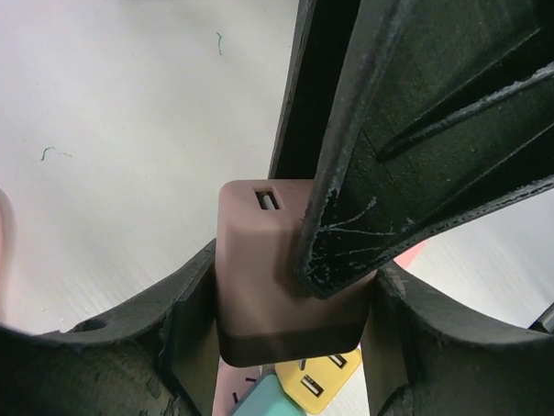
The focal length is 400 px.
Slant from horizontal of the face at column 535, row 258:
0°
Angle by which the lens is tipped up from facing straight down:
9°
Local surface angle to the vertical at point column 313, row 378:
86°
